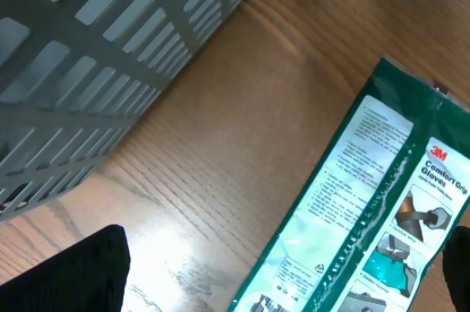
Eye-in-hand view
The remaining forward travel before the fingers are even with the pack at pixel (355, 245) is 16.7 cm.
Seen from the wrist camera, the pack at pixel (355, 245) is offset from the fingertips by 6.2 cm right.
